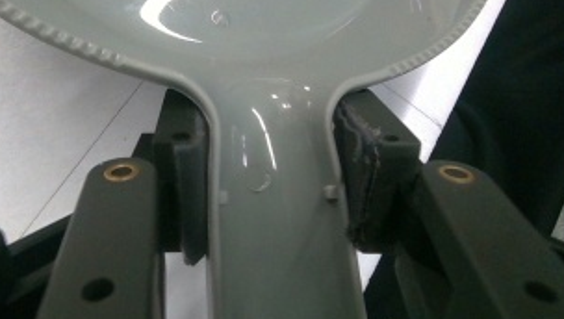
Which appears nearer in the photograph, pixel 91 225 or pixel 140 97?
pixel 91 225

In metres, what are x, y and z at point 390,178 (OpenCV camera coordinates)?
(0.022, 0.004, 0.084)

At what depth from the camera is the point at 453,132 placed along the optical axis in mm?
306

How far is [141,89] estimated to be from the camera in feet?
0.446

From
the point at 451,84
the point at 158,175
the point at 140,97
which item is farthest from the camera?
the point at 451,84

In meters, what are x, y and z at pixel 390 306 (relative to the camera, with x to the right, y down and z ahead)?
(0.069, 0.094, 0.268)

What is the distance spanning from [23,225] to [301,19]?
105mm

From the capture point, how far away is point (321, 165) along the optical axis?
93mm

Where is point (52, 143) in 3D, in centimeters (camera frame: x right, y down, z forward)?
(-7.4, -0.5, 12.3)

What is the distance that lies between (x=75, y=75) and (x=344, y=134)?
95 mm

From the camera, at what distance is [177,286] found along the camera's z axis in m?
0.127

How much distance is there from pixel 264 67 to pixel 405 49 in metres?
0.039

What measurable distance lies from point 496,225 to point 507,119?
0.272 metres

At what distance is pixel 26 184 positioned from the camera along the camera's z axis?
0.389 ft

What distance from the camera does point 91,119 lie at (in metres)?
0.129

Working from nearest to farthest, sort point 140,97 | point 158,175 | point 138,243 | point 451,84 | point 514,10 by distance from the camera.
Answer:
1. point 138,243
2. point 158,175
3. point 140,97
4. point 451,84
5. point 514,10

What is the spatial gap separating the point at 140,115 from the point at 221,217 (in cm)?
6.5

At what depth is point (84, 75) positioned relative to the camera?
0.131 meters

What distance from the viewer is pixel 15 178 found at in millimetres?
118

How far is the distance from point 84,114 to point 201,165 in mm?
70

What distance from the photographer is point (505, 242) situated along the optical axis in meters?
0.066

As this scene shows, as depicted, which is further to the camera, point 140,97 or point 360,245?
point 140,97

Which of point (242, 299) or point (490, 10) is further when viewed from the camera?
point (490, 10)
